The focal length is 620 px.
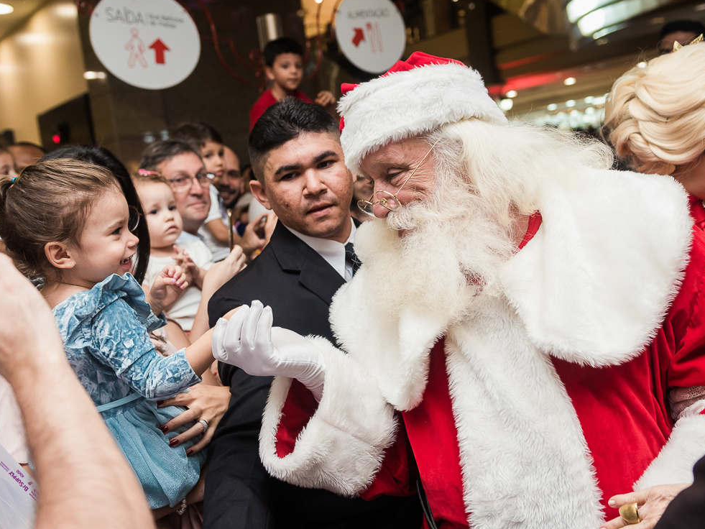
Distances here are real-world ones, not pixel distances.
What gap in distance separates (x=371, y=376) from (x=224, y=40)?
16.1 ft

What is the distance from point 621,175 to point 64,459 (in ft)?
4.25

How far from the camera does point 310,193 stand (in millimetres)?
2237

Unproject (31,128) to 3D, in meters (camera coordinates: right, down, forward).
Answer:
(-3.39, -1.44, 6.45)

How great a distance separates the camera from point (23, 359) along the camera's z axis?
0.85 meters

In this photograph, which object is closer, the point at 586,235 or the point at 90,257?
the point at 586,235

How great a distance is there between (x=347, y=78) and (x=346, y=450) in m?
5.70

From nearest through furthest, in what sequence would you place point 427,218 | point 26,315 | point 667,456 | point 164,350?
1. point 26,315
2. point 667,456
3. point 427,218
4. point 164,350

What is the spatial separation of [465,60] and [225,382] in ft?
30.7

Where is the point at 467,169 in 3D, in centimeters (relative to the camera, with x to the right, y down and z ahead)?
(29, -24, 160)

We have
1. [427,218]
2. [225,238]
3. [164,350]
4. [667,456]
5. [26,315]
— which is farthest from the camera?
[225,238]

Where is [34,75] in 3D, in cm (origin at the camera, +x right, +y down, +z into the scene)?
(-323, -191, 619)

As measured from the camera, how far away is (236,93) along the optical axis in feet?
20.2

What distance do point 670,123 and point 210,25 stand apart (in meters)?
5.17

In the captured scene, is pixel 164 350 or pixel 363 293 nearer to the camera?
pixel 363 293

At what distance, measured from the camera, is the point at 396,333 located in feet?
5.28

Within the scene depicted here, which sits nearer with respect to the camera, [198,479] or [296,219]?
[198,479]

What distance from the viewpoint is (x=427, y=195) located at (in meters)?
1.63

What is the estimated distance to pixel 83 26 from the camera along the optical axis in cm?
539

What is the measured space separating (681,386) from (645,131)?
781 mm

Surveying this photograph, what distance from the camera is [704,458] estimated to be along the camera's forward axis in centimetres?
76

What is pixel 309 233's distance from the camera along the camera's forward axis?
227 cm

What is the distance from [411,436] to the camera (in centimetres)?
155
